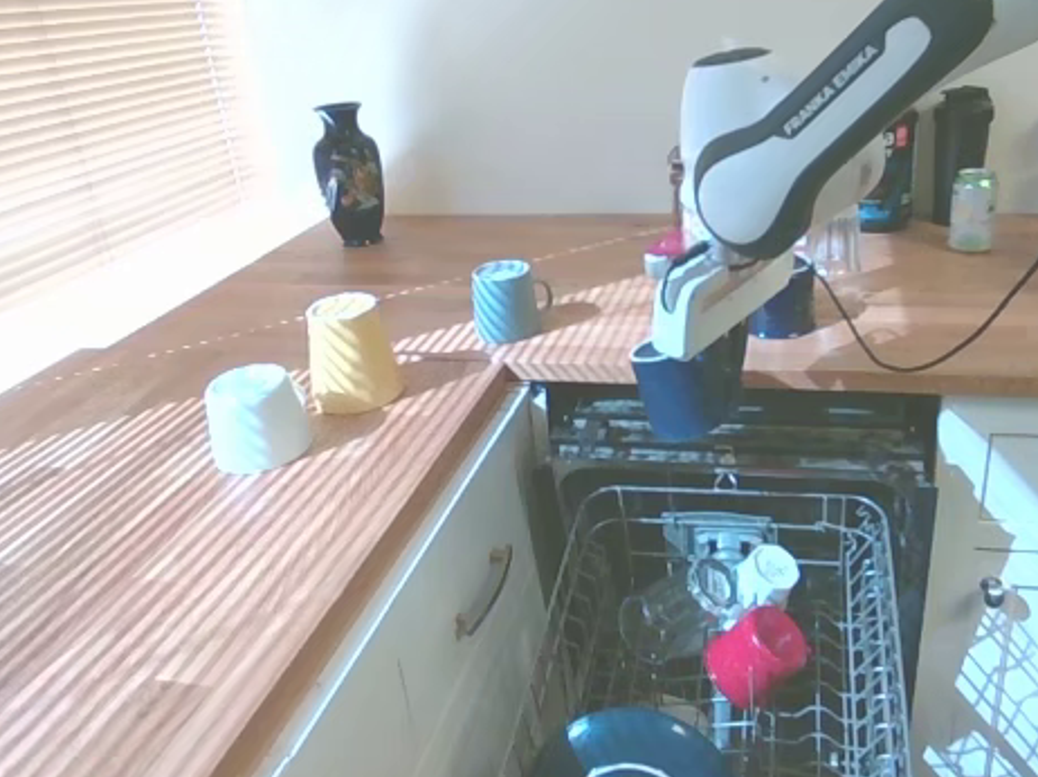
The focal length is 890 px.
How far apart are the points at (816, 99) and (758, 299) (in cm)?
30.7
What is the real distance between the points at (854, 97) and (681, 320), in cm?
26.3
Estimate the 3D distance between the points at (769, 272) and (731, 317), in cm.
7.2
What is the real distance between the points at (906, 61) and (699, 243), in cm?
27.9
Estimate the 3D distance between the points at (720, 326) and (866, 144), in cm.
27.3
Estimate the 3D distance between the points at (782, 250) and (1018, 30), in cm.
21.1
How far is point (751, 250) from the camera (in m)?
0.670
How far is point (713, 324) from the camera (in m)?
0.824
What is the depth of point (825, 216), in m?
0.680
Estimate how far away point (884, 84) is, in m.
0.573
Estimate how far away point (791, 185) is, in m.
0.630
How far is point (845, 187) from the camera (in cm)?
68.6
